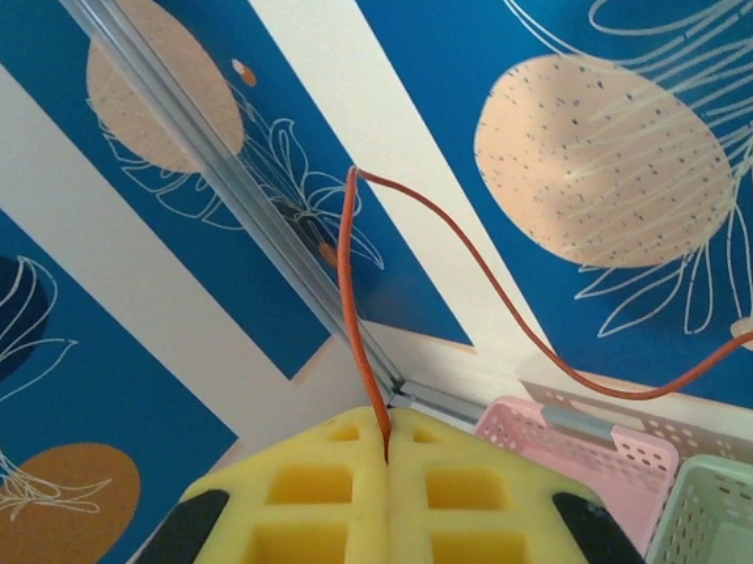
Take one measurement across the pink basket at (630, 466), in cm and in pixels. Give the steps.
Real size ≈ 18.4 cm
Edges: (516, 398), (665, 505)
Size in the image = √((665 - 516)² + (505 - 398)²) = 183 px
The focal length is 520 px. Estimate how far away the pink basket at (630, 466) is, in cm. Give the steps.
Depth = focal length × real size / size in the image = 520 × 18.4 / 183 = 52.3 cm
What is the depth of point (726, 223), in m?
0.298
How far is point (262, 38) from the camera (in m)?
0.474
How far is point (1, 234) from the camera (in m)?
0.579
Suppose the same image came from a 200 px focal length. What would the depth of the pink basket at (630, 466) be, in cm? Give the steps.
Depth = focal length × real size / size in the image = 200 × 18.4 / 183 = 20.1 cm
